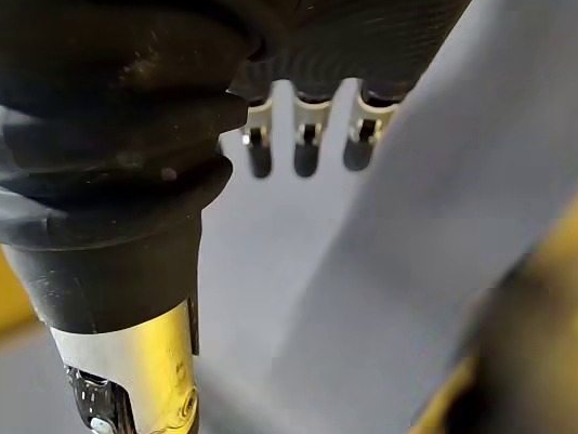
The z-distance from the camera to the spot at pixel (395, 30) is 8.0 cm.
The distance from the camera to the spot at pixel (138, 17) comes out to 4.1 cm.
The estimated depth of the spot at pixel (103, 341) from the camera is 6.4 cm.
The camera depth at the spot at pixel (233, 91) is 9.2 cm.
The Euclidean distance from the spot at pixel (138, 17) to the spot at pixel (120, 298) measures 4.8 cm.
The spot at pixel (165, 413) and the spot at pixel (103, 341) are 2.8 cm apart.
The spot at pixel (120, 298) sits 6.1 cm from the camera.
